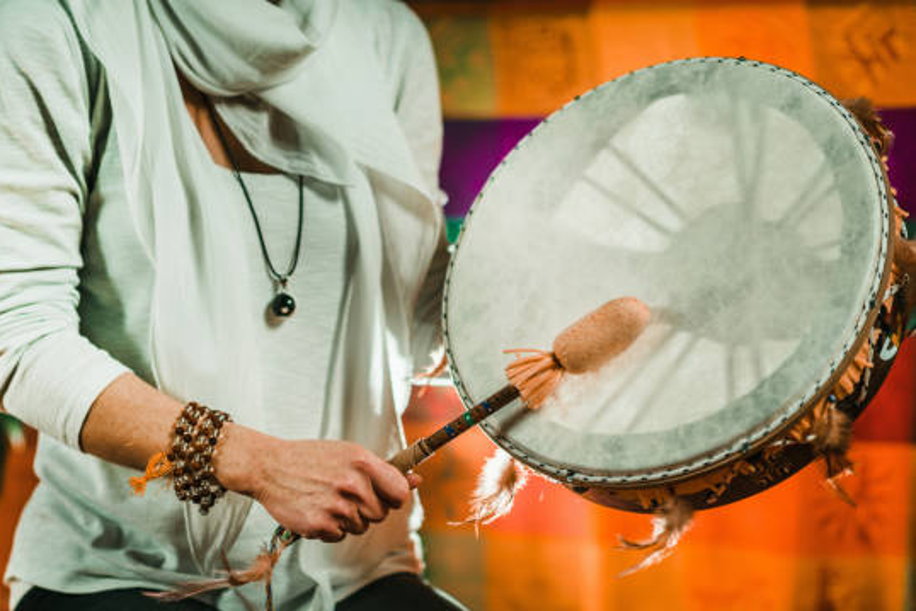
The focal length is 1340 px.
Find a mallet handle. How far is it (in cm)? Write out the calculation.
Location: (435, 441)
Edges: (274, 540), (516, 388)
Size in pixels = sqrt((516 - 274)**2 + (540 - 388)**2) = 286 px
True size ~ 21.7 cm
Depth = focal length * true size / size in pixels = 1340 * 21.7 / 286 = 101.7 cm
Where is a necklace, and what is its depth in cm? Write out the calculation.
Location: (278, 278)
Edges: (205, 96), (297, 307)
Size in pixels = sqrt((297 - 205)**2 + (307 - 96)**2) = 230 px
True size ~ 20.3 cm
Depth = focal length * true size / size in pixels = 1340 * 20.3 / 230 = 118.3 cm
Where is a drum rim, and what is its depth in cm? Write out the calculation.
Location: (761, 431)
Edges: (513, 455), (881, 165)
Size in pixels = sqrt((881 - 513)**2 + (455 - 165)**2) = 469 px
True size ~ 32.7 cm
Depth = focal length * true size / size in pixels = 1340 * 32.7 / 469 = 93.4 cm
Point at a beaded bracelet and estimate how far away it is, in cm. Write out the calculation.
Location: (189, 456)
Edges: (177, 497), (208, 409)
Size in pixels = sqrt((208 - 177)**2 + (497 - 409)**2) = 93 px
True size ~ 7.1 cm
Depth = focal length * true size / size in pixels = 1340 * 7.1 / 93 = 102.3 cm
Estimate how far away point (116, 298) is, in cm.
114.0
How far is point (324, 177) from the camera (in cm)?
119.8
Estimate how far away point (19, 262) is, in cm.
105.5
